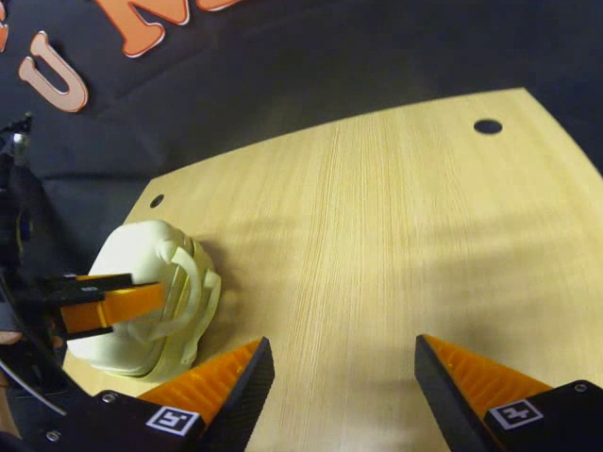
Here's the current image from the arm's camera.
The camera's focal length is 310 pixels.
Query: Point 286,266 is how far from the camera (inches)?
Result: 18.0 inches
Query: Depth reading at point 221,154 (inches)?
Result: 31.2 inches
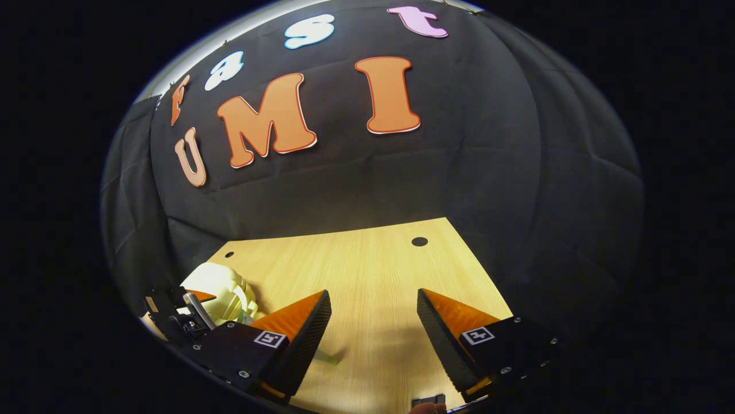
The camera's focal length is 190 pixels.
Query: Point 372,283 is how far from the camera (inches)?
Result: 17.3 inches
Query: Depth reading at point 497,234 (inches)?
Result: 24.0 inches
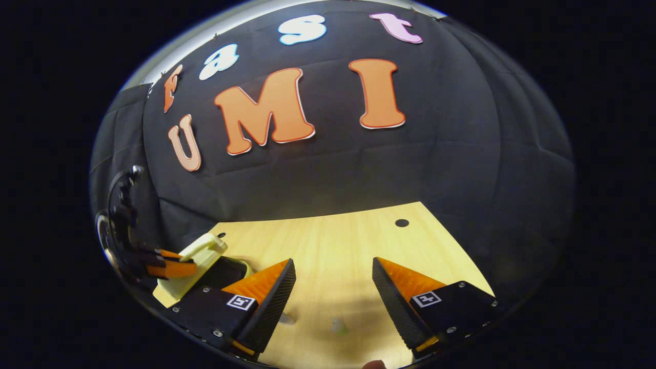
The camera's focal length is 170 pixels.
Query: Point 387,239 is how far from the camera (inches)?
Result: 19.3 inches
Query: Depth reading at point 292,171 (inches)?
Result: 24.3 inches
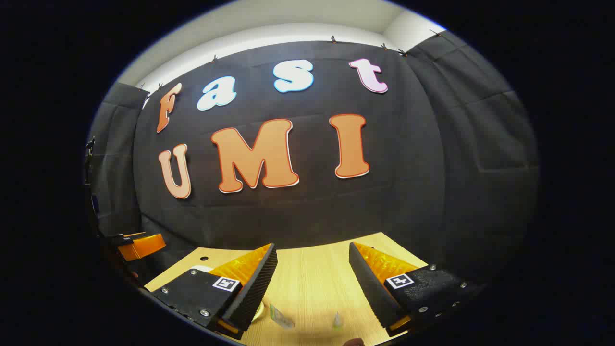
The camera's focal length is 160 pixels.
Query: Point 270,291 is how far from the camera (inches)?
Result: 14.7 inches
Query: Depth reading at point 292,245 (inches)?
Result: 27.8 inches
